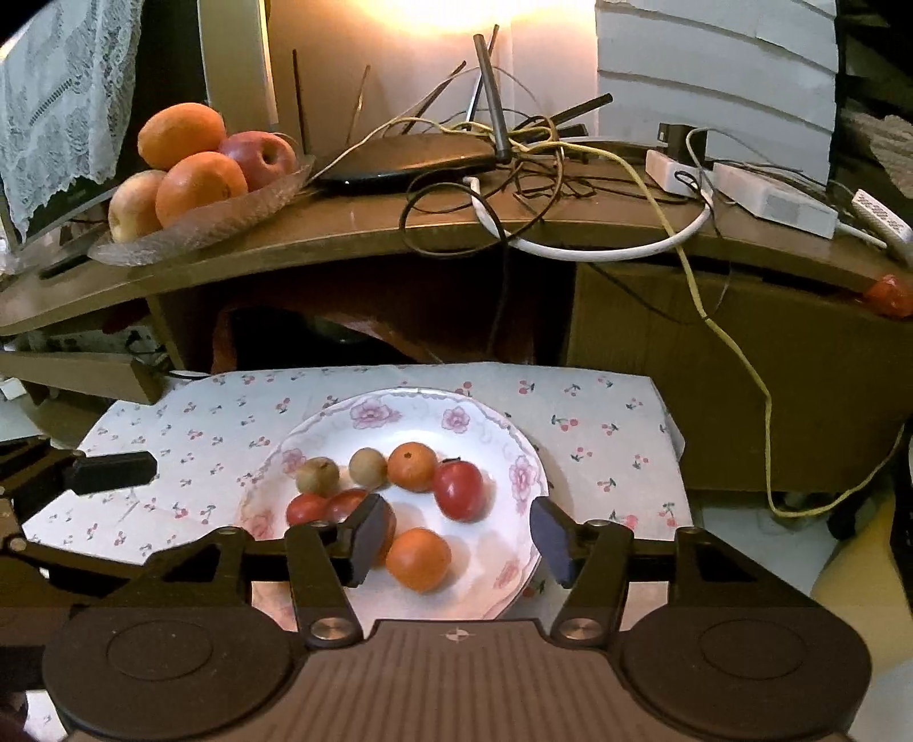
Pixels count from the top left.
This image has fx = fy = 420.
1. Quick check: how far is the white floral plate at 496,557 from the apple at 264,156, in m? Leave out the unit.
0.385
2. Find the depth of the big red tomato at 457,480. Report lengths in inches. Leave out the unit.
9.2
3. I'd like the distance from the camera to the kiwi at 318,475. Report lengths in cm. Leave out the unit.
24.7
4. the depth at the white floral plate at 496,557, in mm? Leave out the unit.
211
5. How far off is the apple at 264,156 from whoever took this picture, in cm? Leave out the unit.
31.6
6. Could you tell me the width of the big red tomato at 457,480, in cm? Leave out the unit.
2.8
